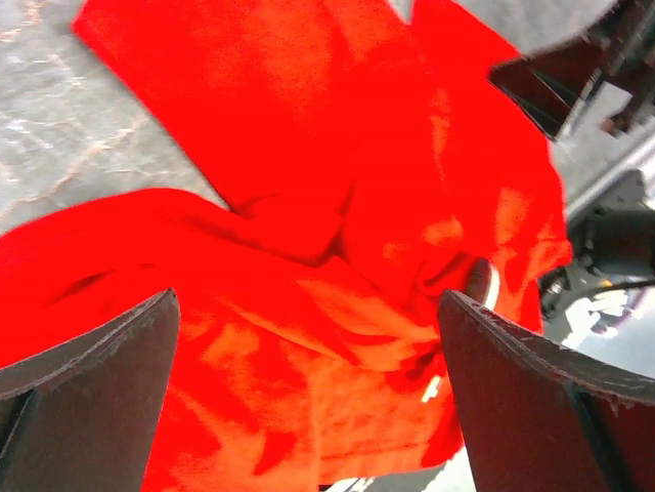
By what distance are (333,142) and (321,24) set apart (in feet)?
0.25

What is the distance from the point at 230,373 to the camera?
25.6 cm

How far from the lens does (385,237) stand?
0.26 m

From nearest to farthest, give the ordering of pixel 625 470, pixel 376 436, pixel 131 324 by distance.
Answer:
pixel 625 470 < pixel 131 324 < pixel 376 436

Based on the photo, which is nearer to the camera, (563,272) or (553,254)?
(553,254)

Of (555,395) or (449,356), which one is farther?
(449,356)

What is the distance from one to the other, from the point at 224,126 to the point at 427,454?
0.916 feet

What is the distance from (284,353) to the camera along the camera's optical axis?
0.27 metres

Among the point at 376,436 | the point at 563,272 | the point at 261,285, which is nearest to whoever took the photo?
the point at 261,285

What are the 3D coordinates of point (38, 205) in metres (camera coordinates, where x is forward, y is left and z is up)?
(0.213, 0.143, 0.020)

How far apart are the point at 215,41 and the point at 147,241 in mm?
119

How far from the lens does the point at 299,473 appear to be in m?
0.26

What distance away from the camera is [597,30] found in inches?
10.06

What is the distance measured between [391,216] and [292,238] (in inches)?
2.44

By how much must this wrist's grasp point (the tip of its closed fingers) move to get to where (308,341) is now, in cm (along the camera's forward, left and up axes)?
(12.0, 0.6, -3.9)

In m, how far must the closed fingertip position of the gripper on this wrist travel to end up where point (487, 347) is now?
0.06

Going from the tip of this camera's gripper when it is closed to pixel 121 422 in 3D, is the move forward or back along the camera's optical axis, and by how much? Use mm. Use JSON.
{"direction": "back", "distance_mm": 48}

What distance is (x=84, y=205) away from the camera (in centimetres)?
22.1

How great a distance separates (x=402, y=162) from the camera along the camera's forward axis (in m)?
0.30

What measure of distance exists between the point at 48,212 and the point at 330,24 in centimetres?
20.1

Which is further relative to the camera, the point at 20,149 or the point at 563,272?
the point at 563,272

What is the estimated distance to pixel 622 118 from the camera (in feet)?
0.94

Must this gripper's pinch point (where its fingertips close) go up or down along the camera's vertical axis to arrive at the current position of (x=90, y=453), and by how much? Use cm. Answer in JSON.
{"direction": "down", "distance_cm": 2.3}

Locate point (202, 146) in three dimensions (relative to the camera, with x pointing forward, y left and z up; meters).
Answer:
(0.248, 0.071, 0.056)

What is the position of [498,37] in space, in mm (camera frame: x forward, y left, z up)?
(360, -139, 169)

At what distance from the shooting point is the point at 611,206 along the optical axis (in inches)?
17.76

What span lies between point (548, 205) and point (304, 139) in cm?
21.3
